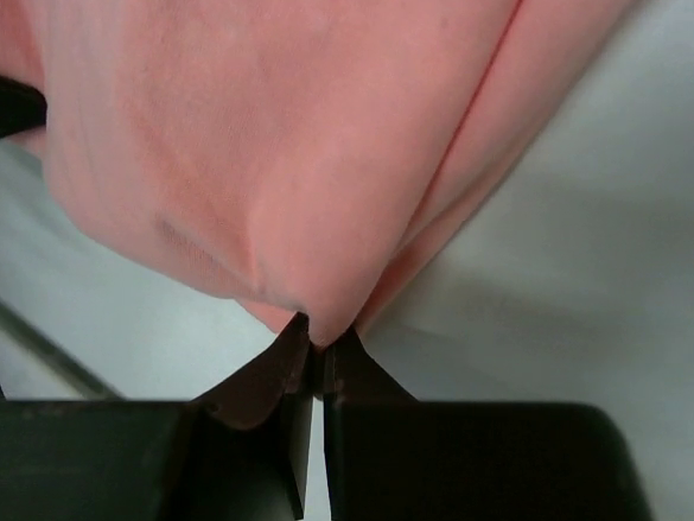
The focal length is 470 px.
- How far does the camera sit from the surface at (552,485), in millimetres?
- 31mm
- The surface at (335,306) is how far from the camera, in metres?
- 0.128m
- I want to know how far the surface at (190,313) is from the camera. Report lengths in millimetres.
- 200mm
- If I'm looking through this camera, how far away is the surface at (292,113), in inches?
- 4.9in
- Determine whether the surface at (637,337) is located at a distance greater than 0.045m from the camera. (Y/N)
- Y
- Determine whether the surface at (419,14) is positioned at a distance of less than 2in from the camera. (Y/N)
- N
